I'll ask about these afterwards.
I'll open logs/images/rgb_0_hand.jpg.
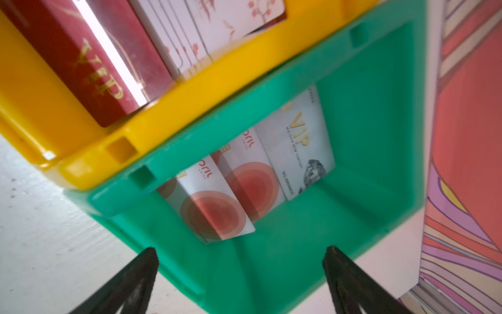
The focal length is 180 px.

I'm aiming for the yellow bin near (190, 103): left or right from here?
left
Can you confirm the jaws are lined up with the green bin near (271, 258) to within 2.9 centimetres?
no
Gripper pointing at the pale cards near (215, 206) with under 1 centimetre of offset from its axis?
no
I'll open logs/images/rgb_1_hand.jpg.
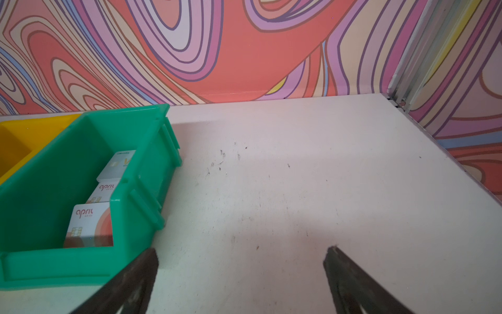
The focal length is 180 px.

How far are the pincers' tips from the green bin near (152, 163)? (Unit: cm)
roughly 14.1 centimetres
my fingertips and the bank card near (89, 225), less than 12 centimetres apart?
no
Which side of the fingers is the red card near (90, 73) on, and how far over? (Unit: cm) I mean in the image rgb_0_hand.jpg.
left by 8.0 centimetres
